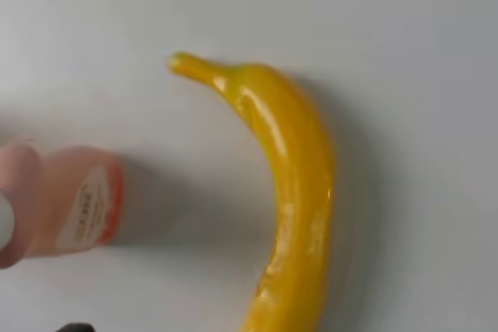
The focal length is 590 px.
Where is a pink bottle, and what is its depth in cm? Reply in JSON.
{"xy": [59, 200], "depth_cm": 26.3}
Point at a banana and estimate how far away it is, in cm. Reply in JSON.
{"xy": [275, 110], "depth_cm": 30.3}
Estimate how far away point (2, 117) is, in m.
0.346
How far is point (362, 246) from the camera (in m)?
0.335
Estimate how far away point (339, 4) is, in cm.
33.6
